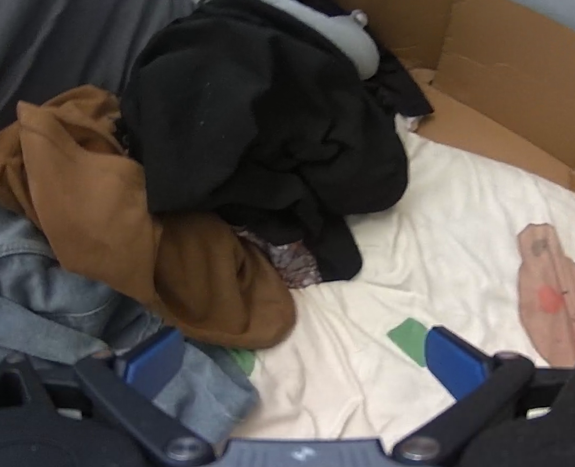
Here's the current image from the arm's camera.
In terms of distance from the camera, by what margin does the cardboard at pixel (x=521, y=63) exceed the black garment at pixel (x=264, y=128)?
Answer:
By about 15.4cm.
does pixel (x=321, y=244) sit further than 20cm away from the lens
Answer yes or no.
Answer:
Yes
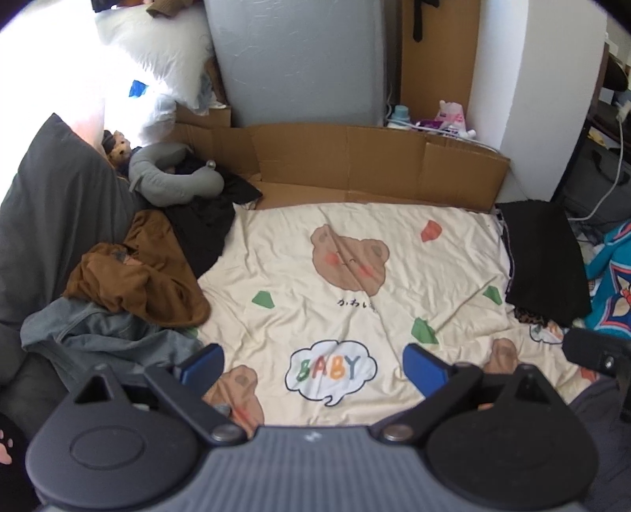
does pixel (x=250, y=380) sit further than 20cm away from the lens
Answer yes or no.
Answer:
Yes
